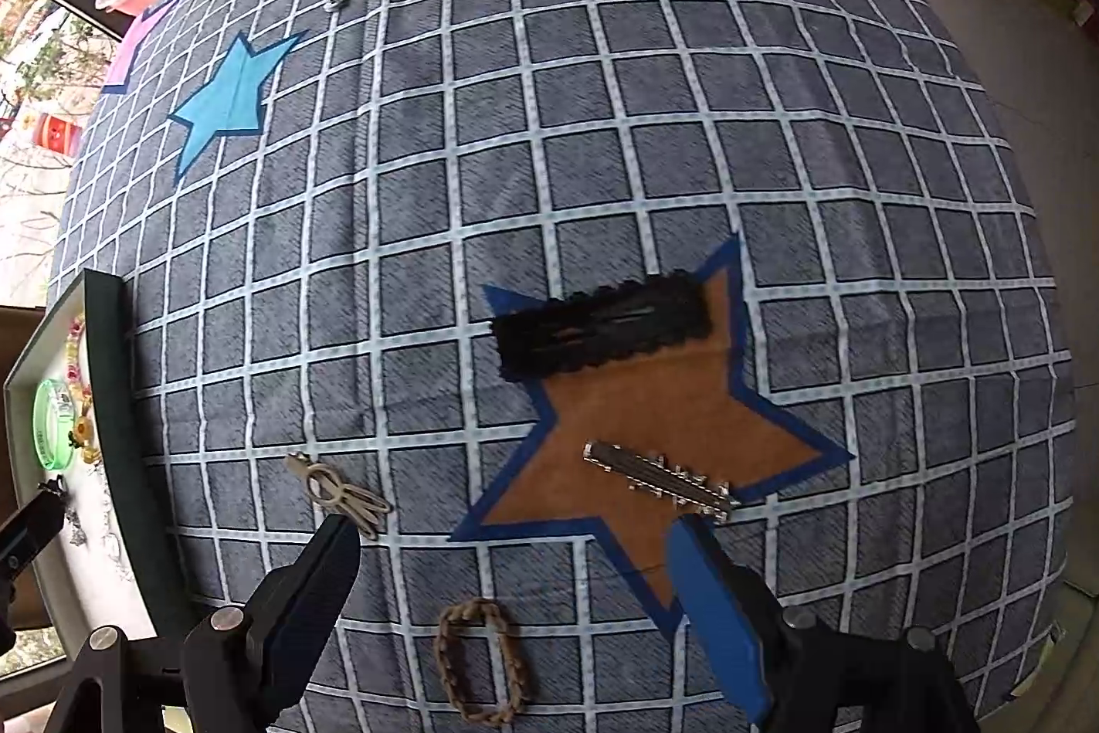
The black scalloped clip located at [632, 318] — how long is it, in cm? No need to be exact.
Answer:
8 centimeters.
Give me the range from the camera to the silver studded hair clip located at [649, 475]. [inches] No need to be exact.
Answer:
7 inches.
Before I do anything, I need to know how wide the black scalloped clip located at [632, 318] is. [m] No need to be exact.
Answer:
0.03 meters.
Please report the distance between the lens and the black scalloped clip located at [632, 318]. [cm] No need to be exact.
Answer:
18 centimeters.
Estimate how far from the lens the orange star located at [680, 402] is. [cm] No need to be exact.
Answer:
18 centimeters.
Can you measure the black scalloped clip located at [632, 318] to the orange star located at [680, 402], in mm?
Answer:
37 millimeters.
